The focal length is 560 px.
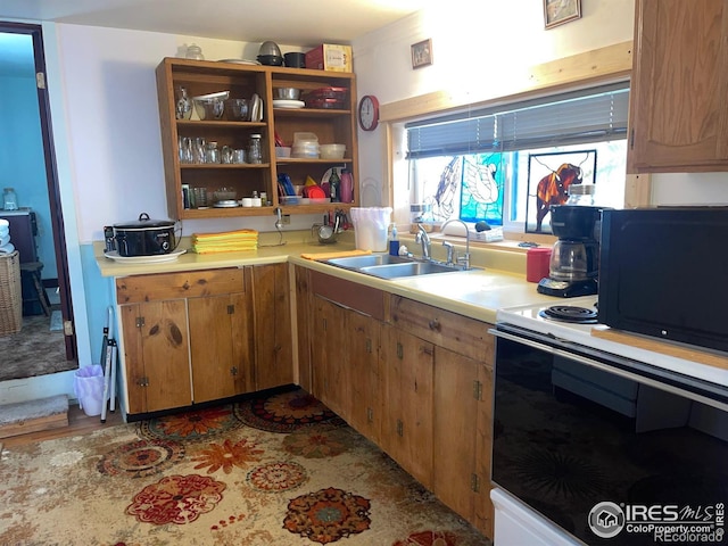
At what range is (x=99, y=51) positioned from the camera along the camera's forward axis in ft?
10.7

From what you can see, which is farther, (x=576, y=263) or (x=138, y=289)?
(x=138, y=289)

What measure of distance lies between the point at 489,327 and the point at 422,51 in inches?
72.8

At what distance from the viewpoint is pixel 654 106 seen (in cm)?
155

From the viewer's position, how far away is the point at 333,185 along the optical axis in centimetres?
375

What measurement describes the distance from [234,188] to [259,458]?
5.90 ft

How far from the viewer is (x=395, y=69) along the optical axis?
10.8 ft

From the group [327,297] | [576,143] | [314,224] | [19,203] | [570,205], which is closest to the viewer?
[570,205]

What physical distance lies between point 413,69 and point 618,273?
2.09 metres

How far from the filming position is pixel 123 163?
341cm

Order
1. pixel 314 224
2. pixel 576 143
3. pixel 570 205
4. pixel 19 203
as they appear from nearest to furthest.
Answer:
1. pixel 570 205
2. pixel 576 143
3. pixel 314 224
4. pixel 19 203

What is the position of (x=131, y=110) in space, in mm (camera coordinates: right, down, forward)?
(-1405, -979, 3391)

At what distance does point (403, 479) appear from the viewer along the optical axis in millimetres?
2457

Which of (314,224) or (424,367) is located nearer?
(424,367)

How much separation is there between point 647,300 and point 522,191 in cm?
145

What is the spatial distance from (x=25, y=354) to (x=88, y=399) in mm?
1132

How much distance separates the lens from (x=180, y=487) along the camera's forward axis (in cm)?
243

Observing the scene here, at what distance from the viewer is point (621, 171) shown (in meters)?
2.27

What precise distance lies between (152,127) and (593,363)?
2999mm

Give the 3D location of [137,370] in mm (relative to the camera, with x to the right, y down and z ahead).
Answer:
(-1210, 518, 2992)

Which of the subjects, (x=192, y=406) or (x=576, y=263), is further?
(x=192, y=406)

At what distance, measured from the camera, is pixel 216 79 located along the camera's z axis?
3.50 metres

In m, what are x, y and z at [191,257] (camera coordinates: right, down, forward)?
(-1.01, -0.09, 3.29)
